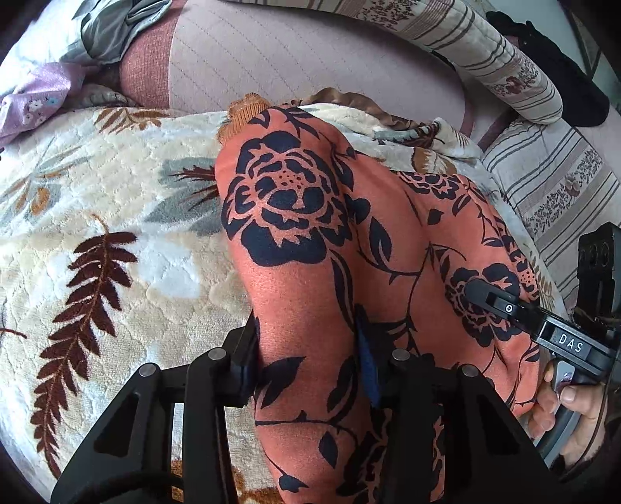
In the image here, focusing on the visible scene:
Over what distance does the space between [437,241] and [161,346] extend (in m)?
0.202

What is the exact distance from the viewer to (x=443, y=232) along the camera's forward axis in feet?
0.535

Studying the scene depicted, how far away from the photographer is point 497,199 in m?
0.387

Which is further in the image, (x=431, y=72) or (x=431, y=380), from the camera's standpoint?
(x=431, y=72)

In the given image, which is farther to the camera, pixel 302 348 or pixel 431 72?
pixel 431 72

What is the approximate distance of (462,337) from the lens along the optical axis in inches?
4.84

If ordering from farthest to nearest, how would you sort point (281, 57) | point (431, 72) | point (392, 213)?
point (431, 72)
point (281, 57)
point (392, 213)

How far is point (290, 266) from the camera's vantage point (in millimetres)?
92

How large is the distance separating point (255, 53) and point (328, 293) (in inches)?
14.00

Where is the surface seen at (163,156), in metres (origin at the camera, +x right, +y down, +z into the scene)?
(-0.150, -0.102, 0.202)

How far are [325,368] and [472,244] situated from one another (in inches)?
6.02

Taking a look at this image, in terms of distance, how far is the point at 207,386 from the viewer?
0.061 metres

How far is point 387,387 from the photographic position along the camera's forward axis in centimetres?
6.6

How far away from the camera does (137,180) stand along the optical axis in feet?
0.583

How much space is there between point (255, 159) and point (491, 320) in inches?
7.41

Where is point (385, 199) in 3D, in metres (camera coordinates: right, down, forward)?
(0.048, -0.033, 0.139)

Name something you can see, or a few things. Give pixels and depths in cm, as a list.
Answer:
- orange garment [311,240]: 9.7 cm
- blanket [117,217]: 15.0 cm

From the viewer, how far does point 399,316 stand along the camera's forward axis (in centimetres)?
11.8
